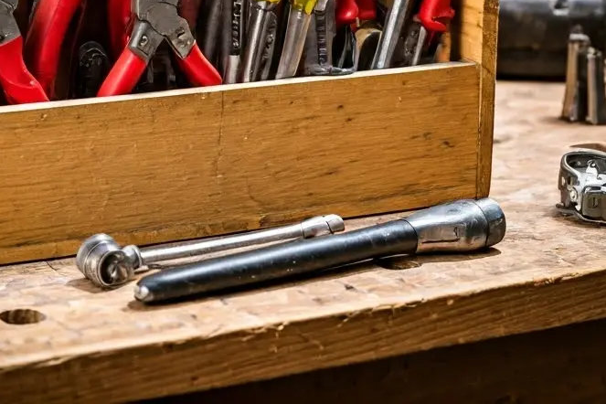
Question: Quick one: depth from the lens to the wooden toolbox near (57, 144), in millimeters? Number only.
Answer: 1277

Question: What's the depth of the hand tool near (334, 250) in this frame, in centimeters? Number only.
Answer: 127.2

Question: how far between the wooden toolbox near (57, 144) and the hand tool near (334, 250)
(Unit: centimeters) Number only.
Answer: 17.1

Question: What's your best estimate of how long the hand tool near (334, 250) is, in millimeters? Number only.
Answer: 217

